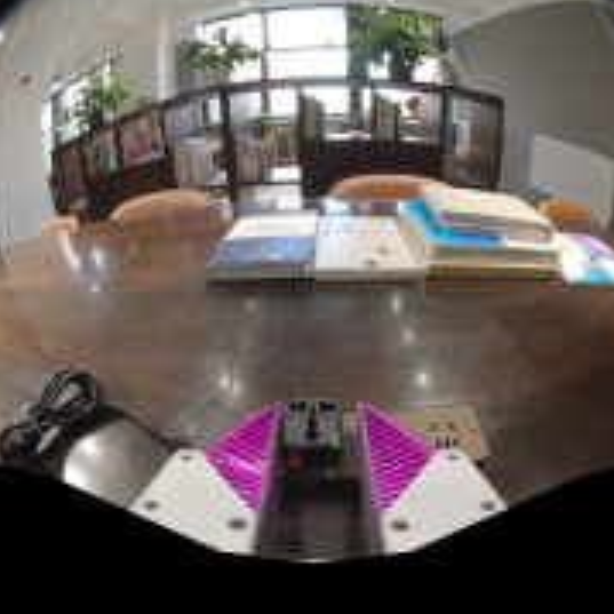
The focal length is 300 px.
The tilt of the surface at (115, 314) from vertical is 90 degrees.
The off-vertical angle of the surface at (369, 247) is 89 degrees.
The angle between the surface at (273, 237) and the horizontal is 1 degree.
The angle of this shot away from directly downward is 54 degrees.
